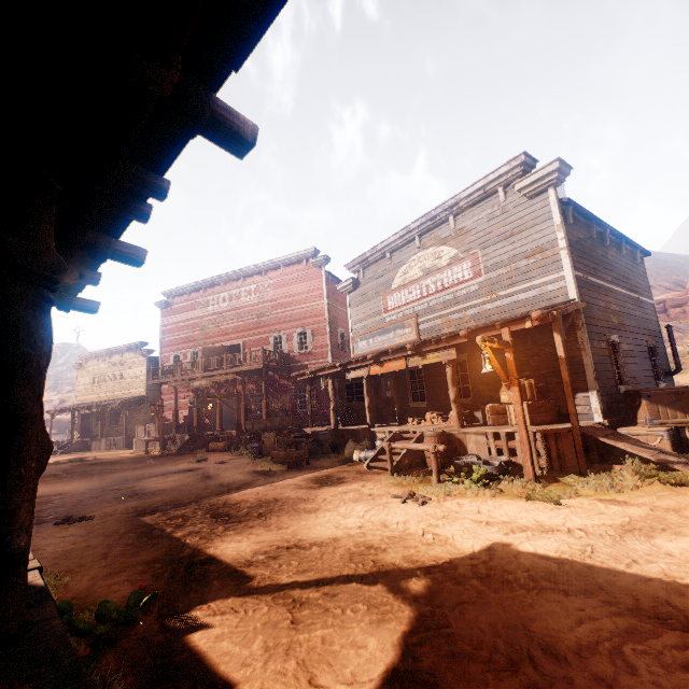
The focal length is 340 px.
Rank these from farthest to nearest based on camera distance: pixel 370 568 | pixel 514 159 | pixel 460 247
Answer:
pixel 460 247 → pixel 514 159 → pixel 370 568

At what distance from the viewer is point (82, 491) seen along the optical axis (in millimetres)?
10719

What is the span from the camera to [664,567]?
3600 mm

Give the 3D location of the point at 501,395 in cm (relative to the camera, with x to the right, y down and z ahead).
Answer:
(459, 150, 1010)

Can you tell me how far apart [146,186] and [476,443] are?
9.43m

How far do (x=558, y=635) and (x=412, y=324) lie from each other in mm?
9116

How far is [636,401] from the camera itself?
866 centimetres

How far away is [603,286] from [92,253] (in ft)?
42.4

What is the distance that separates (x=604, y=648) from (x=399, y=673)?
5.07 feet

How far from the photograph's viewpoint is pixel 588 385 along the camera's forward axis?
29.4ft

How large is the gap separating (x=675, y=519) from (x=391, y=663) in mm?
4816

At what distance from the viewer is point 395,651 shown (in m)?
2.72

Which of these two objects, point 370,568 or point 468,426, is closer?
point 370,568

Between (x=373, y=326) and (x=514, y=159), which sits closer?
(x=514, y=159)

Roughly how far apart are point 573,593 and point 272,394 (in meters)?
22.0

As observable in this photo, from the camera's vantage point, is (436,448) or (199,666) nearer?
(199,666)

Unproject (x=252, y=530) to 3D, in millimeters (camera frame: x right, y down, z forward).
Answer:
(-1581, 3190, 5918)

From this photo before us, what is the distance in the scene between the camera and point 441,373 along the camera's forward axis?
1277 centimetres

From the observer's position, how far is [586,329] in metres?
9.18

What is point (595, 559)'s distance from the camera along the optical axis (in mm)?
3934

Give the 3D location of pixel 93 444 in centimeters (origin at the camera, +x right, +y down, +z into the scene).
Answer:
(-2064, 818, 2828)

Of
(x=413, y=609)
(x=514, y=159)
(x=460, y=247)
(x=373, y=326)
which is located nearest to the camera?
(x=413, y=609)

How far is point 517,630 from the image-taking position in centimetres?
286
